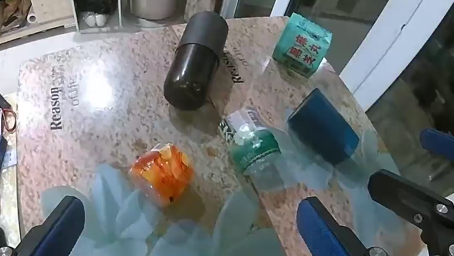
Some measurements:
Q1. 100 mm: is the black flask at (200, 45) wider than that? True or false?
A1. false

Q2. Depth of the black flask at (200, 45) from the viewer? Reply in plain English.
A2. The black flask at (200, 45) lies at roughly 38.2 cm from the camera.

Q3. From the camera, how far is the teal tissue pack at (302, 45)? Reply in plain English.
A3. The camera sees the teal tissue pack at (302, 45) at a depth of 42.5 cm.

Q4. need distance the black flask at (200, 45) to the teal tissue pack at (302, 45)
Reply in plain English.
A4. The distance separating the black flask at (200, 45) and the teal tissue pack at (302, 45) is roughly 19.6 cm.

